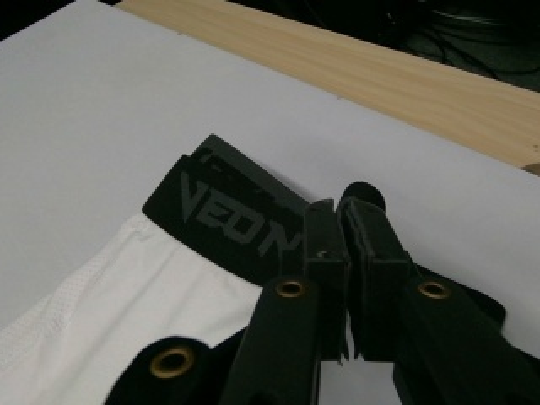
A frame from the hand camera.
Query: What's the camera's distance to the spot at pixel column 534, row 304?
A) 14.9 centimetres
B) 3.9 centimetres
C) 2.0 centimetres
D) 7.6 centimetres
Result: A) 14.9 centimetres
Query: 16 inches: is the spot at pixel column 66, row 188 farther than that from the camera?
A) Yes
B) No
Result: B) No
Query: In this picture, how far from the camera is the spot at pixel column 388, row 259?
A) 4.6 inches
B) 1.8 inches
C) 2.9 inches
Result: C) 2.9 inches
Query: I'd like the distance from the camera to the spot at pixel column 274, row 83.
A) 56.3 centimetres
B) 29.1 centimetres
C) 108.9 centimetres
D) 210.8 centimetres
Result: B) 29.1 centimetres
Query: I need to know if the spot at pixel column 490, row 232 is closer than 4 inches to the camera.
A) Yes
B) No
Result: B) No
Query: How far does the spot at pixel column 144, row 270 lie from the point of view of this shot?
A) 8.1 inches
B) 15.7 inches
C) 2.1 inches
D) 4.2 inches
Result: A) 8.1 inches
